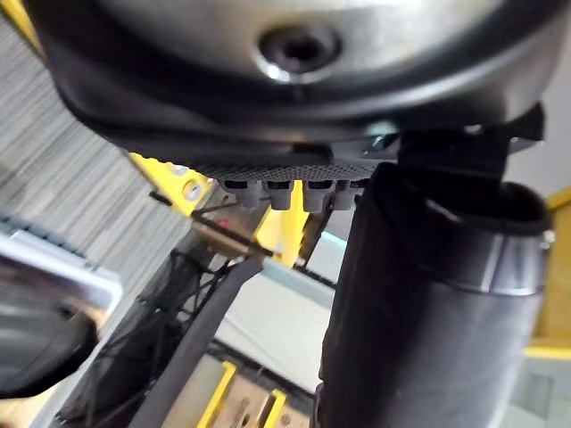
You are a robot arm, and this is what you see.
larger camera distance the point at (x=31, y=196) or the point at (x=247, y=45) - the point at (x=31, y=196)
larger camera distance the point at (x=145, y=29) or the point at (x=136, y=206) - the point at (x=136, y=206)
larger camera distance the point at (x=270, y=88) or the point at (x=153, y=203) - the point at (x=153, y=203)
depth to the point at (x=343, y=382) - 64 millimeters
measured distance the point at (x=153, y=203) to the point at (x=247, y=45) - 1517 millimeters
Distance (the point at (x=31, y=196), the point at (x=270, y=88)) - 1098 millimeters
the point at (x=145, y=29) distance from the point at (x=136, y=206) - 1430 millimeters
